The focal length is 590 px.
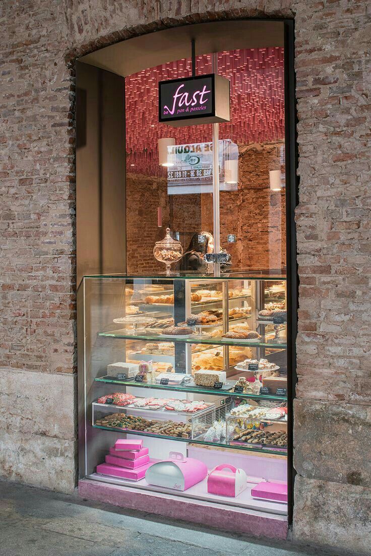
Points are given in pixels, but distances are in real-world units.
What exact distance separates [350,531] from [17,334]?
118 inches

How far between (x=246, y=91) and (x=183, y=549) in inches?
144

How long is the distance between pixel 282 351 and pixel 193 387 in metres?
0.78

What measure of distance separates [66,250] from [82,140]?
90 centimetres

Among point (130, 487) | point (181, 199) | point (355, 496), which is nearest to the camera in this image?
point (355, 496)

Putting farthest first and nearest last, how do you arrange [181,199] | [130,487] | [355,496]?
[181,199], [130,487], [355,496]

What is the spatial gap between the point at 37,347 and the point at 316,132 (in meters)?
2.82

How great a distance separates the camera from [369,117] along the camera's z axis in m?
3.60

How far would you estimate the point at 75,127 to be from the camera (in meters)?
4.73

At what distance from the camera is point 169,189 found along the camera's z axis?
5.51m

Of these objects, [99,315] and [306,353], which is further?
[99,315]

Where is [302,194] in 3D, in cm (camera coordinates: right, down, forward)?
(76, -54, 379)

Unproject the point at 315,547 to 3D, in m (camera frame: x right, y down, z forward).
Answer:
(0.83, 1.72, 3.72)

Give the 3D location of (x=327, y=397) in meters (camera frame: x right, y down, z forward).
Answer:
(0.91, 0.77, 3.74)

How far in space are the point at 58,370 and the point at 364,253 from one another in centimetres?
262

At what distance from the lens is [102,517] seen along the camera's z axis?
167 inches

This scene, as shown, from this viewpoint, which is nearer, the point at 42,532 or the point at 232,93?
the point at 42,532

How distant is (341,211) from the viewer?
3.69 meters

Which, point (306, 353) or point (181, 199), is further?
point (181, 199)

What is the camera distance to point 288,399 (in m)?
3.90

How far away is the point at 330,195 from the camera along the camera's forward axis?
12.2 ft

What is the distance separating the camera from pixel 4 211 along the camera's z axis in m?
5.04

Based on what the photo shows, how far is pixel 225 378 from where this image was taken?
4301 millimetres
